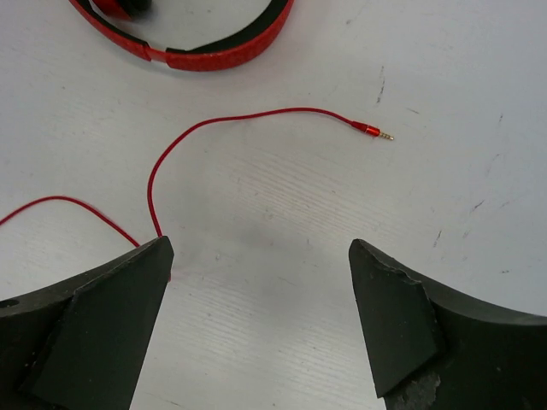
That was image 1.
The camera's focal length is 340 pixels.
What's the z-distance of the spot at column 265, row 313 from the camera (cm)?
28.5 cm

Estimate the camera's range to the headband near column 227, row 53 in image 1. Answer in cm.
26.2 cm

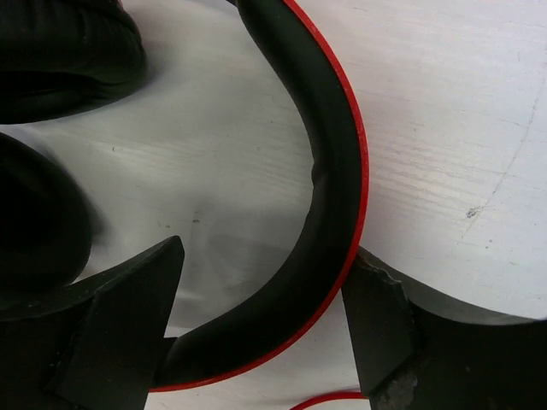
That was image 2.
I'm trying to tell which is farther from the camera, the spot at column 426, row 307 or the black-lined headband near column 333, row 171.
the black-lined headband near column 333, row 171

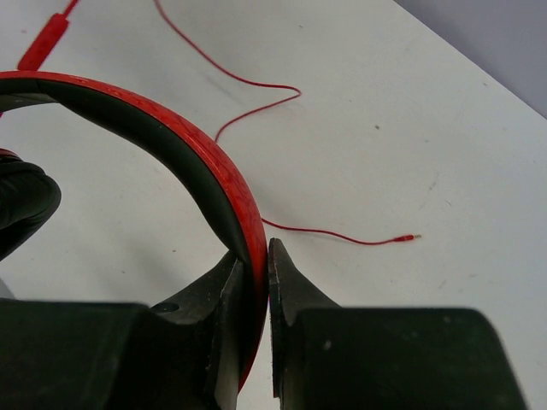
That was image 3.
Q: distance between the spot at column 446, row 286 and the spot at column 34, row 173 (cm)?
43.1 cm

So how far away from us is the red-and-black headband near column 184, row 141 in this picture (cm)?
10.8 cm

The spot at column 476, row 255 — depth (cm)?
43.0 cm

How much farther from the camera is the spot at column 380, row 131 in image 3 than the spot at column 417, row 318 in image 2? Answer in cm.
40.5 cm

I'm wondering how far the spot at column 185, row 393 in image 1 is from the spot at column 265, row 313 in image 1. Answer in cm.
9.7 cm

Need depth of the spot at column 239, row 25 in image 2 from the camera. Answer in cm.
14.6 cm

